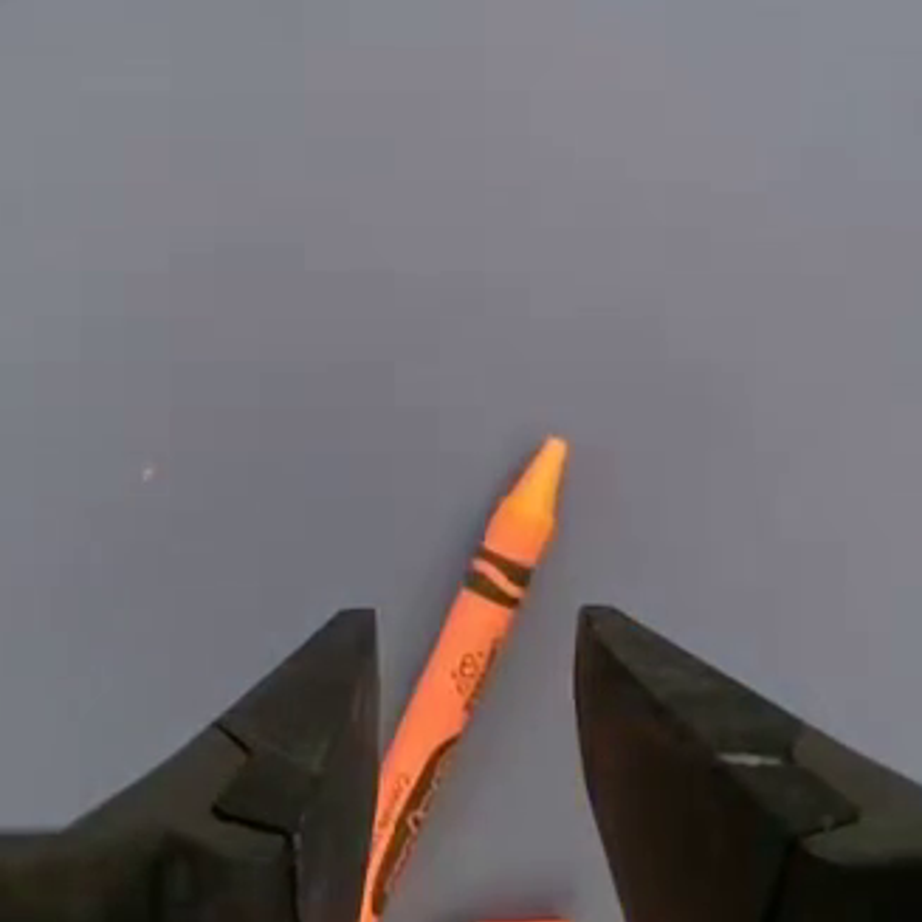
### Please tell me if, in the camera image, the end effector must shift up or down to be aimed at the orange crayon located at (x=463, y=672).
Down, in the camera frame.

### If the hand keeps moving straight where it points, how far until the fingertips are level with the orange crayon located at (x=463, y=672)? In cm, please.
The orange crayon located at (x=463, y=672): 1.9 cm.

